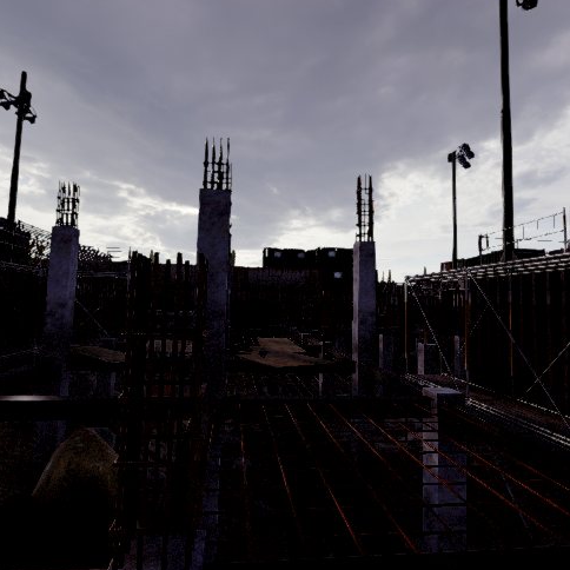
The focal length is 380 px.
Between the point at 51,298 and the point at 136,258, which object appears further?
the point at 51,298

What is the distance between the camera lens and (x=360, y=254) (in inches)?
513

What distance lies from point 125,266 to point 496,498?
118ft

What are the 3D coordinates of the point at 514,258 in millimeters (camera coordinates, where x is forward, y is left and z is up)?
(13123, -7887, 928)

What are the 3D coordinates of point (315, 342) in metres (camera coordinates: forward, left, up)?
(20.72, -1.62, -3.09)

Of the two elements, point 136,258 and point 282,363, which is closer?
point 136,258

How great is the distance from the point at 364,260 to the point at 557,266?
5406 millimetres

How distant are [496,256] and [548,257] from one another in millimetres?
19598

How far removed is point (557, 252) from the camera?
1201cm

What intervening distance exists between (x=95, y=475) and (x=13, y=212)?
60.6 ft

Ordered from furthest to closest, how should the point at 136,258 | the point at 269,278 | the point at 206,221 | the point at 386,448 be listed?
the point at 269,278
the point at 386,448
the point at 206,221
the point at 136,258

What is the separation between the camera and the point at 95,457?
28.0 feet

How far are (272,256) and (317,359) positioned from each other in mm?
32623

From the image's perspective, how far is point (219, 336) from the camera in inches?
290

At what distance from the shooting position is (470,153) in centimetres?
3083

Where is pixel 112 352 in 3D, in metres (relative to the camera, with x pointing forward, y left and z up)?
(13.21, 6.07, -2.37)

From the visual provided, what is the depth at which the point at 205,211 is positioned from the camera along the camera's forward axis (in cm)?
743

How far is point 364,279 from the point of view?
13.0 m

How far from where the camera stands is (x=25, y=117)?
853 inches

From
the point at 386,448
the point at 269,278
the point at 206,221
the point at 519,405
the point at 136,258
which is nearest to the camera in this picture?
the point at 136,258

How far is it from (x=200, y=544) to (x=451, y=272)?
12722mm

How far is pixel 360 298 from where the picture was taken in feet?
42.5

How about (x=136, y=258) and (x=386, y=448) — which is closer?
(x=136, y=258)
